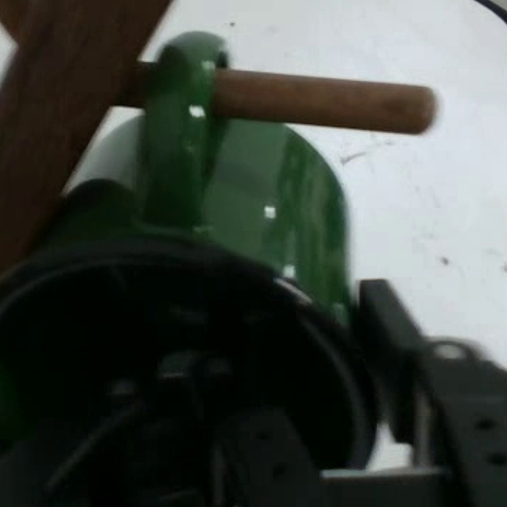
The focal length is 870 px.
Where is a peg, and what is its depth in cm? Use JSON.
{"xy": [317, 101], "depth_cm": 16.9}
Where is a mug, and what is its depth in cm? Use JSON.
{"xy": [252, 210], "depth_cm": 18.1}
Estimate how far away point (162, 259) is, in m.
0.169
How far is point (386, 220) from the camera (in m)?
0.440
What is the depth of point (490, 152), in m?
0.537
